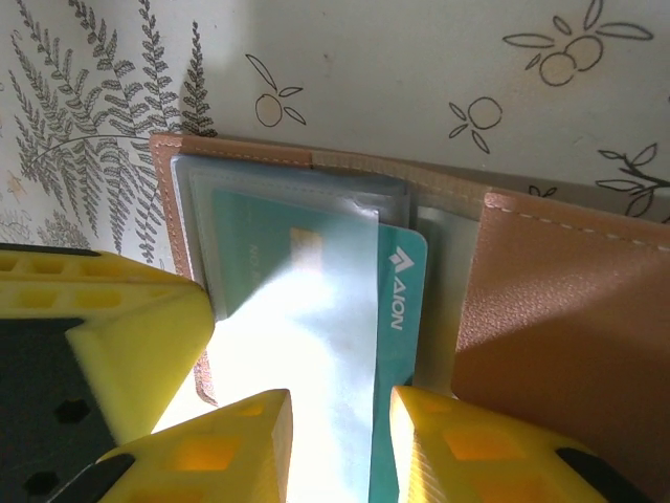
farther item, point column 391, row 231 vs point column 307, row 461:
point column 307, row 461
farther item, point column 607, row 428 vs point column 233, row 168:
point column 233, row 168
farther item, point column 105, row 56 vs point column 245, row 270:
point column 105, row 56
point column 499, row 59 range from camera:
6.8 cm
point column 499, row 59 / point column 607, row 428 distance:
6.3 cm
